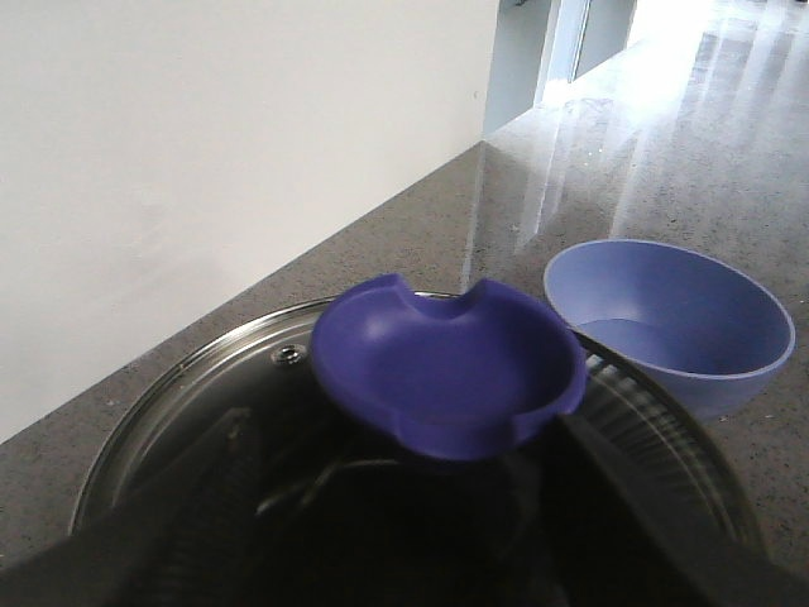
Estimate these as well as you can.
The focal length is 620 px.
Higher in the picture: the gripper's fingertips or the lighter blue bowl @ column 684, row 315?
the lighter blue bowl @ column 684, row 315
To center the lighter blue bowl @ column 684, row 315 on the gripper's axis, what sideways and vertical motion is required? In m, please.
right: 0.205 m, down: 0.111 m
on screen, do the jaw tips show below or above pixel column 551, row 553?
above
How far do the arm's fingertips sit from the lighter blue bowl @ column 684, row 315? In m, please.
0.390 m
